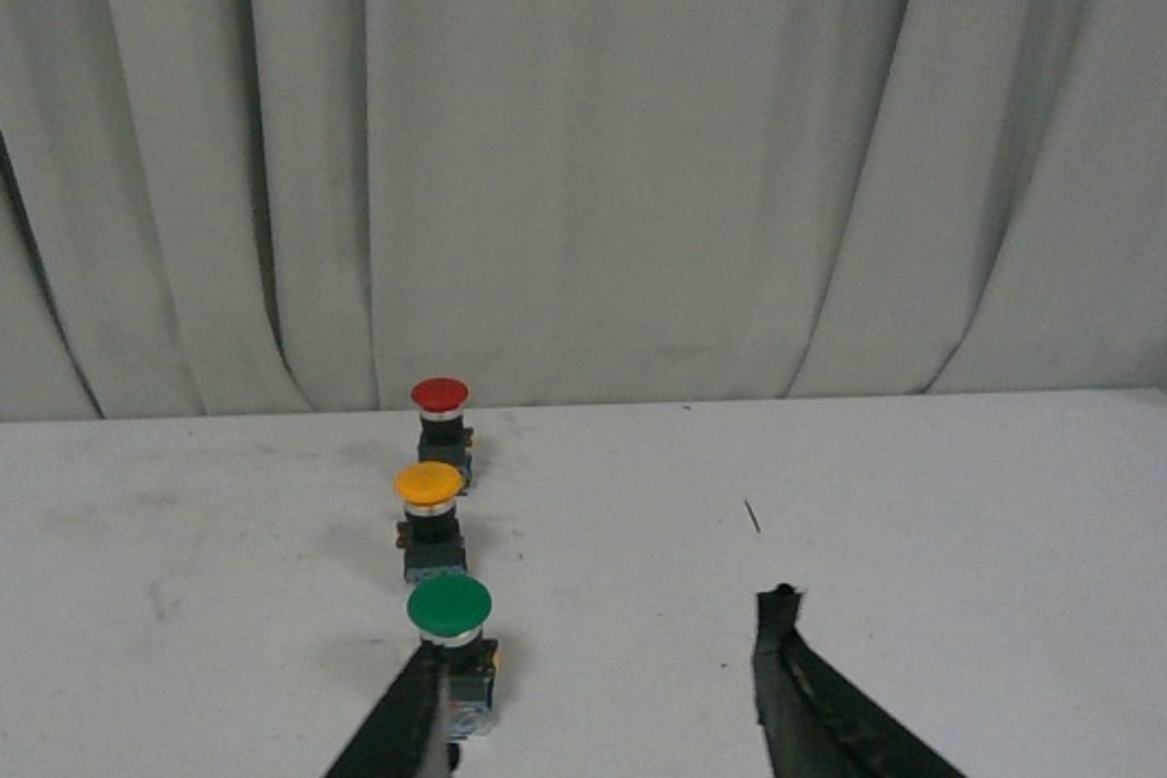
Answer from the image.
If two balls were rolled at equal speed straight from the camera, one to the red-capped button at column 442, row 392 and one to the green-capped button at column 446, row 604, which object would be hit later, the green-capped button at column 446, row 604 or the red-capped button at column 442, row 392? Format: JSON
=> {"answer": "the red-capped button"}
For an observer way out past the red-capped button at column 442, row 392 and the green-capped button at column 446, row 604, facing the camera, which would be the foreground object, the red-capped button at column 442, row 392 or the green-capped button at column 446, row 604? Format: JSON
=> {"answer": "the red-capped button"}
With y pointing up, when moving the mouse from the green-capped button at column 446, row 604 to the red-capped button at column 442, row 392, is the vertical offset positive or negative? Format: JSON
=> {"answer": "positive"}
